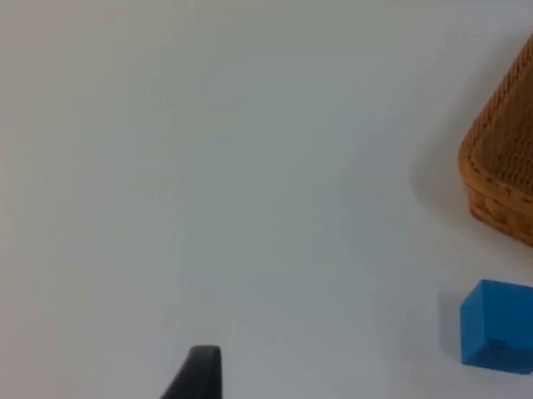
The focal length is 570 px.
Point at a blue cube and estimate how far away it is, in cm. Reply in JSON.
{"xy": [496, 324], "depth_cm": 39.6}
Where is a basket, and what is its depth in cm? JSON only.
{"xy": [504, 166], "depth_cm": 51.9}
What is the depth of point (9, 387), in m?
0.413
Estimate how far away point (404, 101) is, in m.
0.577
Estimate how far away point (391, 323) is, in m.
0.447
